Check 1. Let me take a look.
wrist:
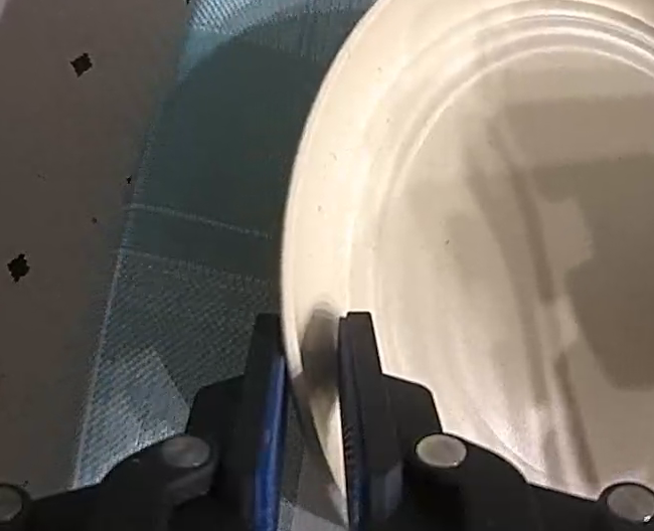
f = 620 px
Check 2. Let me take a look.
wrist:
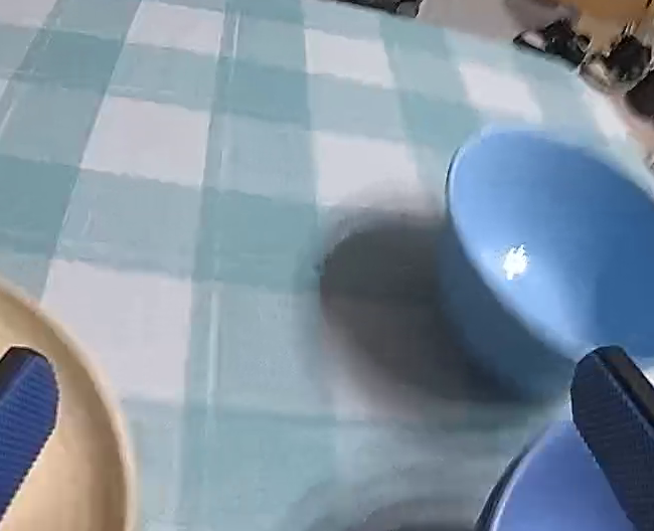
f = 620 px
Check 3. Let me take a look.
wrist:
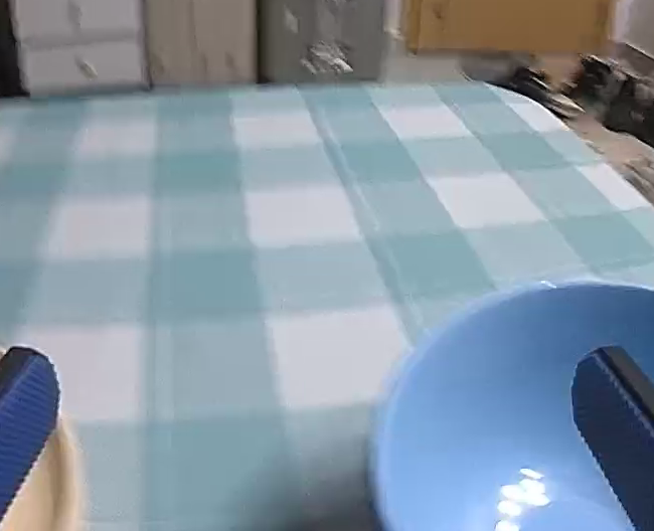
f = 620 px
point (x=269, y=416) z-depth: 31.0 centimetres
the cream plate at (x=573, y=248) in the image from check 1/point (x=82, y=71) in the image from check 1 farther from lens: Point (x=82, y=71) in the image from check 1
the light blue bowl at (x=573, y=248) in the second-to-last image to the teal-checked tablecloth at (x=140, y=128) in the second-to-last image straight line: 29.4 centimetres
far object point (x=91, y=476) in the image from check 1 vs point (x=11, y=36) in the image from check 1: Point (x=11, y=36) in the image from check 1
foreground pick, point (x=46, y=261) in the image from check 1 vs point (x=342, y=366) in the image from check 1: Point (x=342, y=366) in the image from check 1
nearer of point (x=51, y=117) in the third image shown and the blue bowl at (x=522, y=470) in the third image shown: The blue bowl at (x=522, y=470) in the third image shown
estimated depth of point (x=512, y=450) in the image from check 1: 14.7 centimetres
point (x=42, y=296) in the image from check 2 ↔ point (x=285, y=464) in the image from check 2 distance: 14.6 centimetres
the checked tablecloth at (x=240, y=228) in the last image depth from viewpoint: 44.4 centimetres
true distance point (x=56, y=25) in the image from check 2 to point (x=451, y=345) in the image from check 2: 38.5 centimetres
